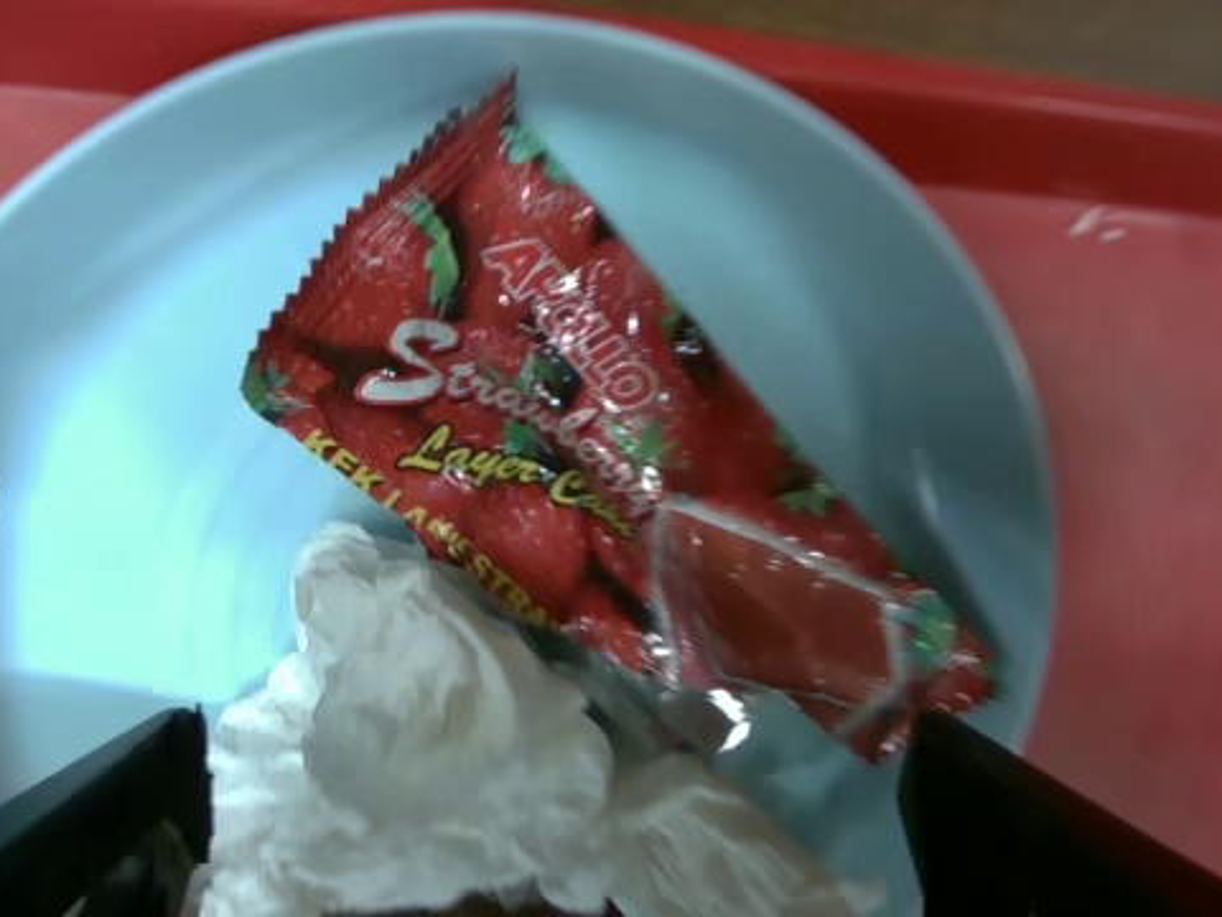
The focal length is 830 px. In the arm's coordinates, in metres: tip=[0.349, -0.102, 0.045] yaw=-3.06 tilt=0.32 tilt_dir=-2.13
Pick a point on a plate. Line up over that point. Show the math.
Plate: at (70, 513)
Spot straight below the gripper: (532, 695)
Gap right in the picture ≈ -0.066 m
Gap up in the picture ≈ 0.018 m
Picture right, in the arm's axes = (cos(yaw), sin(yaw)) = (cos(-3.06), sin(-3.06)) = (-0.997, -0.082)
Picture up, in the arm's axes = (-sin(yaw), cos(yaw)) = (0.082, -0.997)
Move = gap right × picture right + gap up × picture up = -0.066 × (-0.997, -0.082) + 0.018 × (0.082, -0.997) = (0.067, -0.013) m
New position = tip + move = (0.349, -0.102) + (0.067, -0.013) = (0.416, -0.115) m
Length of the move = √(0.067² + (-0.013)²) = 0.068 m
Already lined up (within 0.02 m)? 0.068 ≥ 0.02, so no
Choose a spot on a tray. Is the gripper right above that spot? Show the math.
Tray: at (1162, 217)
Spot straight below the gripper: (532, 695)
Gap right in the picture ≈ 0.122 m
Gap up in the picture ≈ 0.067 m
Picture right, in the arm's axes = (cos(yaw), sin(yaw)) = (cos(-3.06), sin(-3.06)) = (-0.997, -0.082)
Picture up, in the arm's axes = (-sin(yaw), cos(yaw)) = (0.082, -0.997)
Move = gap right × picture right + gap up × picture up = 0.122 × (-0.997, -0.082) + 0.067 × (0.082, -0.997) = (-0.116, -0.077) m
New position = tip + move = (0.349, -0.102) + (-0.116, -0.077) = (0.233, -0.179) m
Length of the move = √((-0.116)² + (-0.077)²) = 0.139 m
Lined up (within 0.02 m)? 0.139 ≥ 0.02, so no
